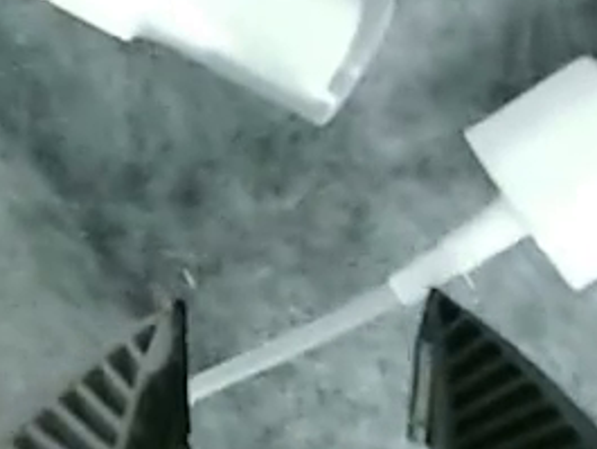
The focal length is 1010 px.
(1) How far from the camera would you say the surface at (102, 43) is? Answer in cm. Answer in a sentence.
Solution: From where the picture was taken, the surface at (102, 43) is about 14.1 centimetres away.
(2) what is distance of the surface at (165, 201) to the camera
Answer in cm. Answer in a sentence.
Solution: Along the camera's viewing axis, the surface at (165, 201) is 14.7 centimetres out.
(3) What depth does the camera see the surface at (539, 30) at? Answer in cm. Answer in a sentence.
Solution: The camera sees the surface at (539, 30) at a depth of 13.2 centimetres.
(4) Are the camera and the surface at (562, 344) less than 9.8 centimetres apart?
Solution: No.
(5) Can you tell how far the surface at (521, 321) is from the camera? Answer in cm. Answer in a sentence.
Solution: The image puts the surface at (521, 321) at a depth of 14.2 centimetres.
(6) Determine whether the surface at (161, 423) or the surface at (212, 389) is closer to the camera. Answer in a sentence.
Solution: Weighing the surface at (161, 423) against the surface at (212, 389) for camera distance, the nearer is the surface at (161, 423).
